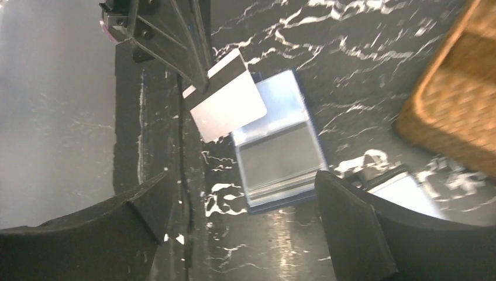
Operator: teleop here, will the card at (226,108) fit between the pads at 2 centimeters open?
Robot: No.
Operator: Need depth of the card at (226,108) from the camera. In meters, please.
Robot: 0.208 meters, roughly.
